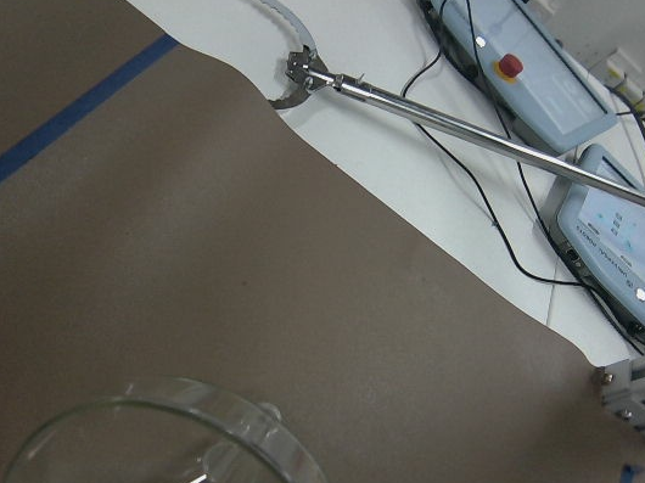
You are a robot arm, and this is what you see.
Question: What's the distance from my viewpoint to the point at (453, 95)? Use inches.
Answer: roughly 27 in

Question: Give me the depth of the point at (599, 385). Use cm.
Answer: roughly 38 cm

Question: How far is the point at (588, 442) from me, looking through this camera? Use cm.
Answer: roughly 36 cm

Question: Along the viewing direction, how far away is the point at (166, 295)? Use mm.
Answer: roughly 266 mm

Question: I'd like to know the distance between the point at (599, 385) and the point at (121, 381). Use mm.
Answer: roughly 312 mm

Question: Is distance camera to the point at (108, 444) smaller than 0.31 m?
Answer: yes

